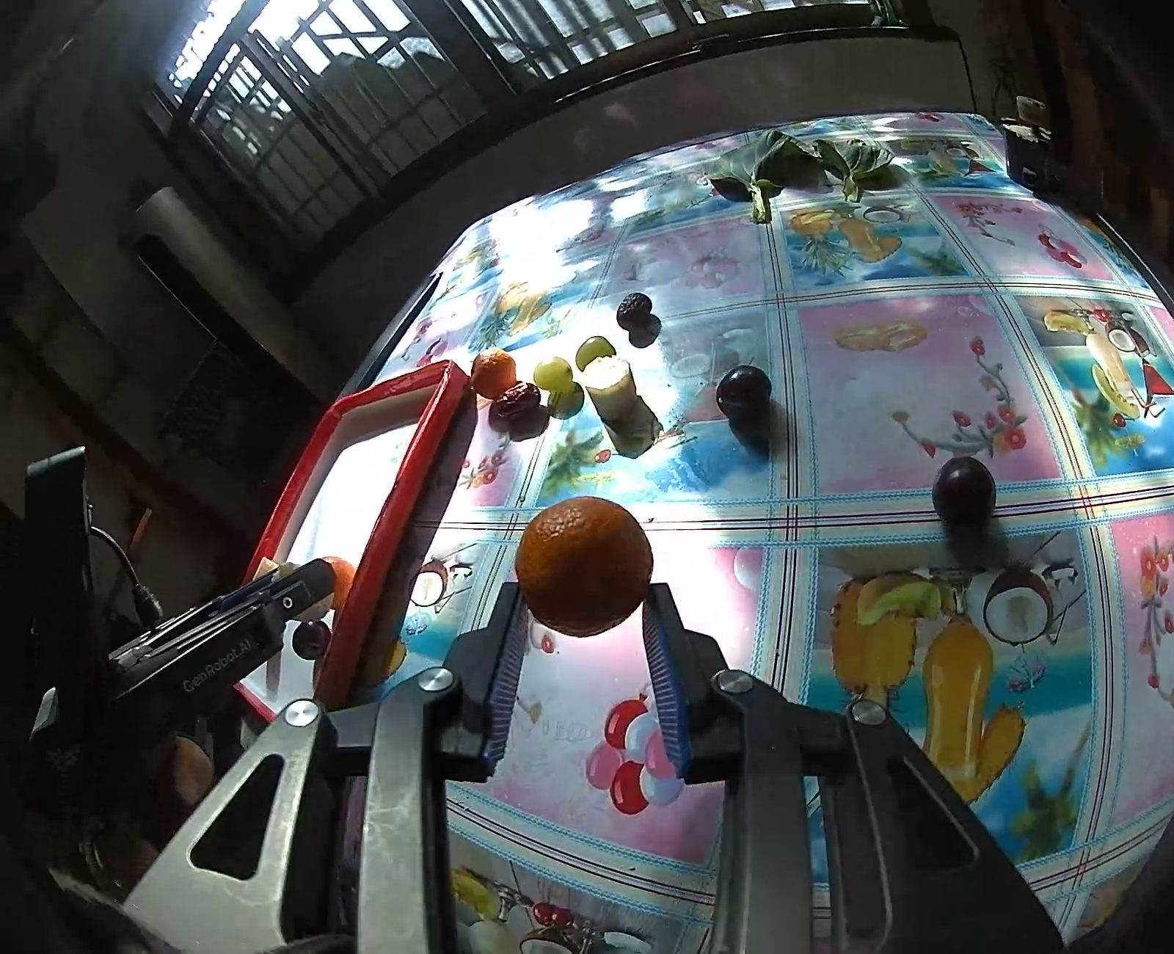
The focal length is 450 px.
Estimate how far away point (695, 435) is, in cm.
22.0
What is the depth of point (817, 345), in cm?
21.2
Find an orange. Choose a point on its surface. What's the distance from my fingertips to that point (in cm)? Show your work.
Where the fingertips would meet: pixel (585, 608), depth ≈ 12.9 cm
Orange: pixel (585, 555), depth ≈ 10.8 cm
Forward = object depth - fingertip depth = 10.8 - 12.9 = -2.1 cm
Right of the fingertips ≈ 0.0 cm
Down from the fingertips ≈ -1.9 cm
Straight-line distance = √(forward² + right² + down²) = √((-2.1)² + 0.0² + (-1.9)²) = 2.8 cm
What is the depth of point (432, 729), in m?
0.065
